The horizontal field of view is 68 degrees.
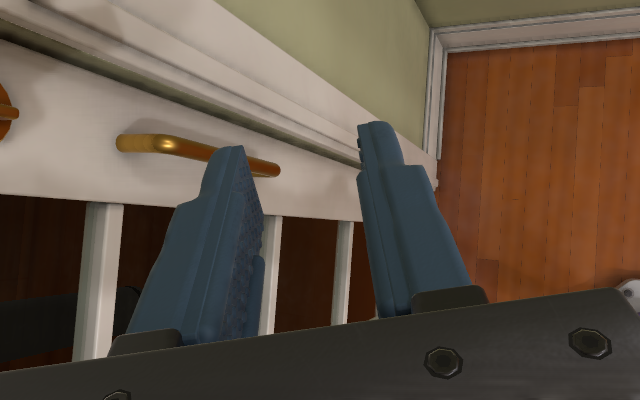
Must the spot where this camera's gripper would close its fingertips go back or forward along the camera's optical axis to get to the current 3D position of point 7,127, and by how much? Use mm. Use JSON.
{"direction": "forward", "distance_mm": 156}

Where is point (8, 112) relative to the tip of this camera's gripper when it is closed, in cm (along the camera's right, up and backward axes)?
(-18.5, 4.4, -13.6)

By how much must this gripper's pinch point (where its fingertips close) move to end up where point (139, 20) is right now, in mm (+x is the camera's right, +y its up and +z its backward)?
(-130, 124, -201)

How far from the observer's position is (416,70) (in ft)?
3.88

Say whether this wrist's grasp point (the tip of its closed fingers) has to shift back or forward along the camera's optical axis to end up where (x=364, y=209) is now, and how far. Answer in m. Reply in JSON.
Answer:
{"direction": "back", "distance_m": 0.044}

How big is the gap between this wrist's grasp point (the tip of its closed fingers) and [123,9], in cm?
26.6

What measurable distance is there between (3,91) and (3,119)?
0.074 ft

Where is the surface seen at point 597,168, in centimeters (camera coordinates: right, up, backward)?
(70.5, 8.0, -121.3)

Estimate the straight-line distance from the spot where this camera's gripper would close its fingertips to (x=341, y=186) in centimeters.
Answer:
68.2

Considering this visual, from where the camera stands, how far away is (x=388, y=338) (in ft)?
0.21

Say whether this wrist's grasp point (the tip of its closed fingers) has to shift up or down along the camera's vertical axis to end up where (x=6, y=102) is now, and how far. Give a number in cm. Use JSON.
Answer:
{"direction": "up", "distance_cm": 5.4}

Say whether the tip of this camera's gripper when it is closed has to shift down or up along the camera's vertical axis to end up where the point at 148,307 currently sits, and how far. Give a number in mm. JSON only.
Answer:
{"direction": "down", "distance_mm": 29}

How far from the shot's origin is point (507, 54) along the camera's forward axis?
1.32m

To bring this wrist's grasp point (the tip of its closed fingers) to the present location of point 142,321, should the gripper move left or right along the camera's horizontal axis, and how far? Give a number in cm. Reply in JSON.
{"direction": "left", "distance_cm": 2.9}

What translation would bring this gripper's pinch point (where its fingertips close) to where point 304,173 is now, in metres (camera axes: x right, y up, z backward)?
(-0.019, 0.030, -0.550)

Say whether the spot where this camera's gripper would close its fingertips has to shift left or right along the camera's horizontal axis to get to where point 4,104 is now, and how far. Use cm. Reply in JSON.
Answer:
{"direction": "left", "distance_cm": 19.8}

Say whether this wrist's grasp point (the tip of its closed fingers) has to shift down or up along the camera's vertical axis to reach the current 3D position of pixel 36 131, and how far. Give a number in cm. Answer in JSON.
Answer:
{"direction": "up", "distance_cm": 3.9}

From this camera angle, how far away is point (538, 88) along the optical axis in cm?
128.4

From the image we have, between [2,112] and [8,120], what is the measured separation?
2.6cm
